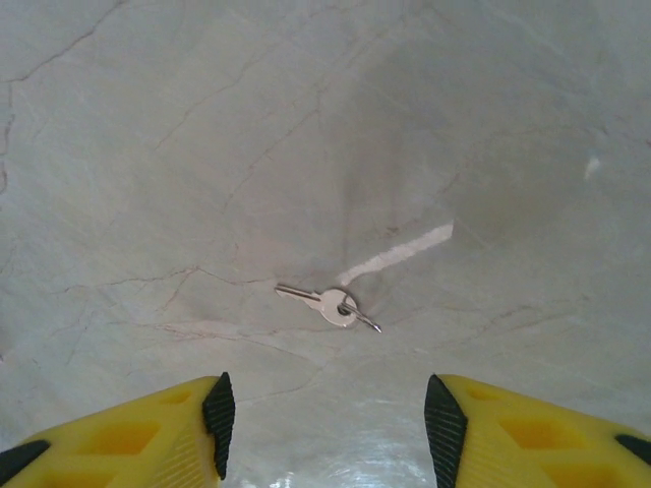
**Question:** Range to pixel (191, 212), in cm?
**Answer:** Pixel (191, 212) sits about 13.8 centimeters away.

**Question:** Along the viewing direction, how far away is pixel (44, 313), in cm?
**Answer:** 21.8 centimeters, roughly.

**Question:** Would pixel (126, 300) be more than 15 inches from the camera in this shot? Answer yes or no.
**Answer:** no

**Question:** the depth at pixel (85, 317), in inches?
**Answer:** Depth: 8.1 inches.

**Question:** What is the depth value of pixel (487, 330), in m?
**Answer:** That's 0.125 meters.

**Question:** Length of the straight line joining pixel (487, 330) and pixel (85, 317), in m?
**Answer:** Around 0.192 meters.

